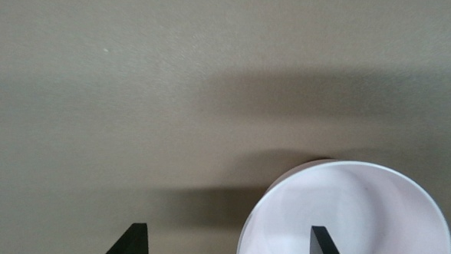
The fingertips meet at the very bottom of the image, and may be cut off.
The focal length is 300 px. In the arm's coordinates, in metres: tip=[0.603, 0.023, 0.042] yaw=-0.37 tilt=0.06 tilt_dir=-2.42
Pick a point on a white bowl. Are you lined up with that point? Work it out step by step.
White bowl: pixel (384, 222)
Where the gripper would land: (235, 210)
Offset right in the image ≈ 0.102 m
Offset up in the image ≈ -0.006 m
Image right, in the arm's axes = (cos(yaw), sin(yaw)) = (cos(-0.37), sin(-0.37)) = (0.932, -0.362)
Image up, in the arm's axes = (-sin(yaw), cos(yaw)) = (0.362, 0.932)
Move = offset right × image right + offset up × image up = 0.102 × (0.932, -0.362) + (-0.006) × (0.362, 0.932) = (0.093, -0.043) m
Goal = tip + move = (0.603, 0.023) + (0.093, -0.043) = (0.696, -0.020) m
Distance to move = √(0.093² + (-0.043)²) = 0.102 m
Lined up (within 0.02 m)? 0.102 ≥ 0.02, so no
